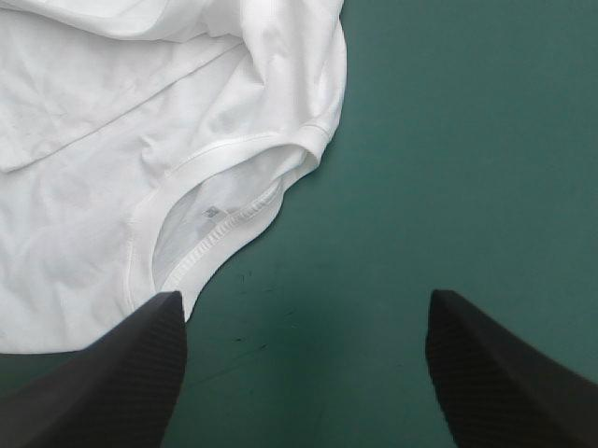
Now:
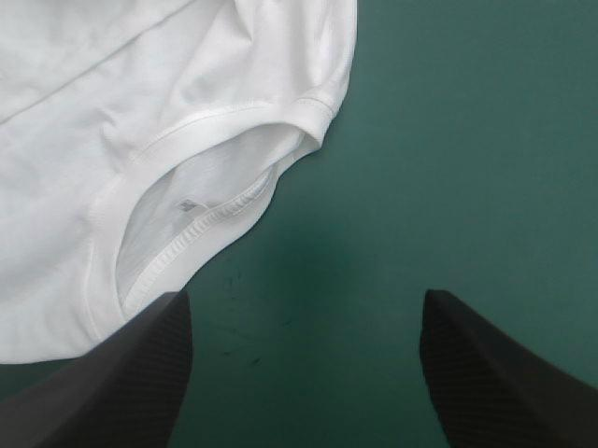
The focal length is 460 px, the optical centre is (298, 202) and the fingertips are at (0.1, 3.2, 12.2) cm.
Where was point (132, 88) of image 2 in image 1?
[167, 122]
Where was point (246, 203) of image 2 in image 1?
[260, 207]
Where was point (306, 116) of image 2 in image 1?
[307, 138]
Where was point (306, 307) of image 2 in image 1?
[308, 300]
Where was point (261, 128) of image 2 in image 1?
[271, 150]
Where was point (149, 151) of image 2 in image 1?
[181, 170]
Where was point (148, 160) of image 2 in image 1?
[179, 176]
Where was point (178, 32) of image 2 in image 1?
[206, 80]
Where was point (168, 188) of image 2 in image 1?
[195, 199]
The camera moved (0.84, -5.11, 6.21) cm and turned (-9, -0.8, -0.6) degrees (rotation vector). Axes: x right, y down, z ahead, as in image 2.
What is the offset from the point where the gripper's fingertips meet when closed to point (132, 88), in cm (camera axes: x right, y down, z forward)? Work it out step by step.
In image 1: (167, 122)
Lens distortion: small
Corrected for the turn = (167, 122) rotated by (9, 0.8, 0.6) degrees = (170, 44)
Shift in y = 44 - 88 = -44 px
Pixels from centre = 44 - 202 = -158 px
Depth = (focal length * move down - pixels from centre * move ahead) / shift = (460 * (-5.11) - (-158) * 6.21) / (-44) = (-2350.6 - (-981.18)) / (-44) = -1369.42 / (-44) = 31.1 cm
Right of the camera = (x - centre x) * depth / focal length = (132 - 298) * 31.1 / 460 = -11.2 cm
Down from the camera = (y - centre y) * depth / focal length = (88 - 202) * 31.1 / 460 = -7.7 cm
Offset = (right, down, depth) - fingertips = (-11.2, -7.7, 31.1) - (0.1, 3.2, 12.2) = (-11.3, -10.9, 18.9) cm
Would the fingertips close on that exact spot? no
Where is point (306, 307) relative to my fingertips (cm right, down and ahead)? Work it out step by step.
In image 1: (308, 300)
Lens distortion: small
Corrected for the turn = (308, 300) rotated by (9, 0.8, 0.6) degrees = (314, 226)
Shift in y = 226 - 307 = -81 px
Pixels from centre = 226 - 202 = 24 px
Depth = (focal length * move down - pixels from centre * move ahead) / shift = (460 * (-5.11) - 24 * 6.21) / (-81) = (-2350.6 - 149.04) / (-81) = -2499.64 / (-81) = 30.9 cm
Right of the camera = (x - centre x) * depth / focal length = (306 - 298) * 30.9 / 460 = 0.5 cm
Down from the camera = (y - centre y) * depth / focal length = (307 - 202) * 30.9 / 460 = 7.1 cm
Offset = (right, down, depth) - fingertips = (0.5, 7.1, 30.9) - (0.1, 3.2, 12.2) = (0.4, 3.9, 18.7) cm
Would the fingertips close on that exact spot? no
